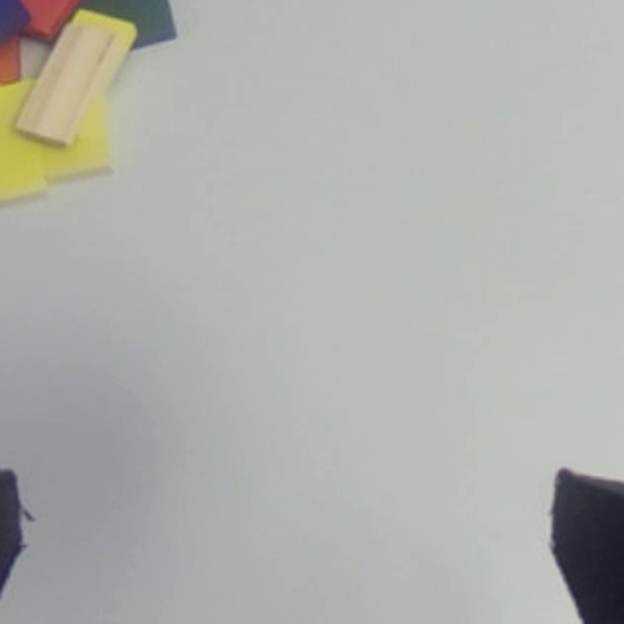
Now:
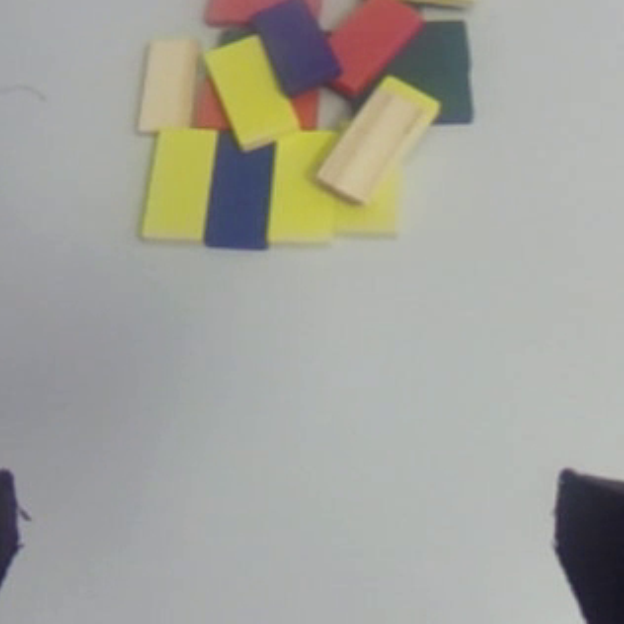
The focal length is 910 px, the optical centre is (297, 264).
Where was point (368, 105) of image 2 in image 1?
[60, 42]
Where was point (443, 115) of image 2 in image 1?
[141, 37]
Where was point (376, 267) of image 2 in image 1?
[95, 206]
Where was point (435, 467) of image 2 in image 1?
[188, 399]
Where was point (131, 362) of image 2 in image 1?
out of view
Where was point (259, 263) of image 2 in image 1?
out of view
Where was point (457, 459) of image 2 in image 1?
[209, 386]
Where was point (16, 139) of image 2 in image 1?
out of view
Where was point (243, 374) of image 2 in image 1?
out of view
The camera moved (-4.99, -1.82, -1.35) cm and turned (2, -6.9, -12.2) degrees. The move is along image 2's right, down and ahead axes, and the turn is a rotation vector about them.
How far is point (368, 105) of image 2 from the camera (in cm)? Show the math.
Same point in image 1: (60, 42)
Lens distortion: too large to triangulate
Depth: about 29.8 cm
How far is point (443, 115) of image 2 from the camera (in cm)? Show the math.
Same point in image 1: (141, 37)
Lens distortion: too large to triangulate
Depth: about 30.7 cm
